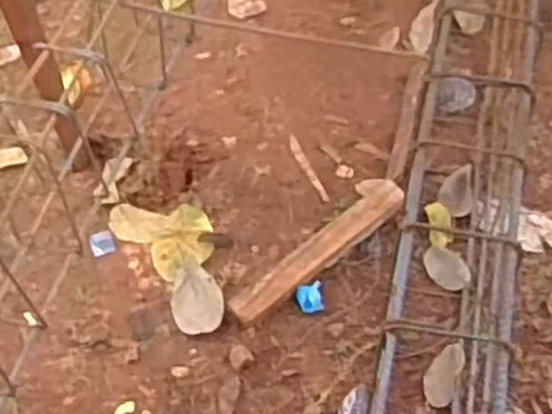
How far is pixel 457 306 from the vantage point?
4.641 ft

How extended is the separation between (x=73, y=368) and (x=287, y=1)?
1.04 m

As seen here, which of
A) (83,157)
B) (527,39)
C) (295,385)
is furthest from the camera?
(527,39)

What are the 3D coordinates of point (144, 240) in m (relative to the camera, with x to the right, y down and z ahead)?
(-0.250, 0.067, 1.592)

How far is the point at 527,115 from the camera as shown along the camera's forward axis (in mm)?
1717

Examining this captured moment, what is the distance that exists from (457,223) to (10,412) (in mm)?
856

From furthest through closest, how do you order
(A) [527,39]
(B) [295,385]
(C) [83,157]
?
(A) [527,39], (C) [83,157], (B) [295,385]

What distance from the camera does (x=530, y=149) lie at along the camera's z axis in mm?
1680

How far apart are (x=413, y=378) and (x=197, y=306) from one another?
399 mm

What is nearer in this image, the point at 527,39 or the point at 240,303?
the point at 240,303

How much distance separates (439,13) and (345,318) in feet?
2.76

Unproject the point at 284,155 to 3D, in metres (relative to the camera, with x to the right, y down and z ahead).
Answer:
(0.020, -0.100, 1.709)

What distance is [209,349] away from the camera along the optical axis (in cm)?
142.5

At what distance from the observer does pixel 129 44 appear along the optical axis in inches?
63.46

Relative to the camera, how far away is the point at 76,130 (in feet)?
5.43

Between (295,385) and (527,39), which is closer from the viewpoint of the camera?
(295,385)

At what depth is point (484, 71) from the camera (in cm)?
182.2

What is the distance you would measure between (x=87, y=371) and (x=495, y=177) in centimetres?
81.9

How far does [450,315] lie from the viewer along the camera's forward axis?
55.67 inches

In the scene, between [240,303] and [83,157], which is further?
[83,157]

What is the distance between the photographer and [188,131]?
1.77 m

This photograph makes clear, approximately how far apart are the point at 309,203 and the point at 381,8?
599mm

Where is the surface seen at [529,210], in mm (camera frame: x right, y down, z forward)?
(488, 9, 1576)
